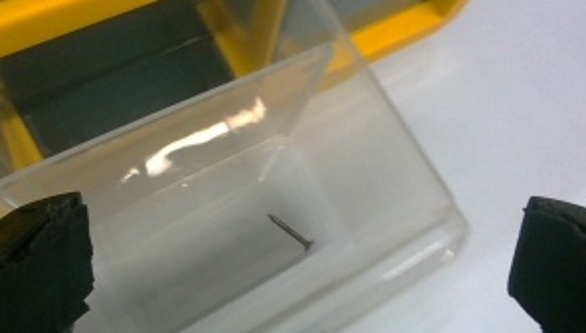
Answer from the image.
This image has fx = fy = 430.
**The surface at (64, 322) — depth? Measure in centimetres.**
About 7.3 centimetres.

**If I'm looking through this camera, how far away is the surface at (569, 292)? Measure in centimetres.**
Somewhere near 7.7 centimetres.

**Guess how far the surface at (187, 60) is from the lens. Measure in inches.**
Close to 8.7 inches.

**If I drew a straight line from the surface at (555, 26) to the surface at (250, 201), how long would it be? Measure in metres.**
I get 0.254 metres.

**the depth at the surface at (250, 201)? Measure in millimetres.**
I'd say 224 millimetres.

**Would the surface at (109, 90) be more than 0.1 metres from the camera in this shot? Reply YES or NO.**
YES

